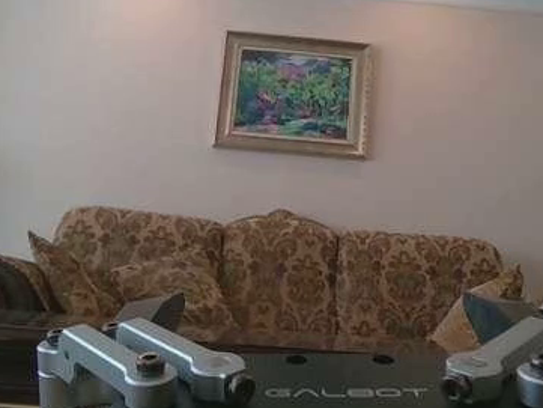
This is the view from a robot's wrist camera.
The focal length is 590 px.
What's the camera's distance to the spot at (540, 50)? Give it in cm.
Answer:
316.2 centimetres
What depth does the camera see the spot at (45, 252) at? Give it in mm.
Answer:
2199 millimetres
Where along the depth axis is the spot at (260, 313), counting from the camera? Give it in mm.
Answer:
2560 millimetres
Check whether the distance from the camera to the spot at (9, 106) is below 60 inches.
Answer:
no
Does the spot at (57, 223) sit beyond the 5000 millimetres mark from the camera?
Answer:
no
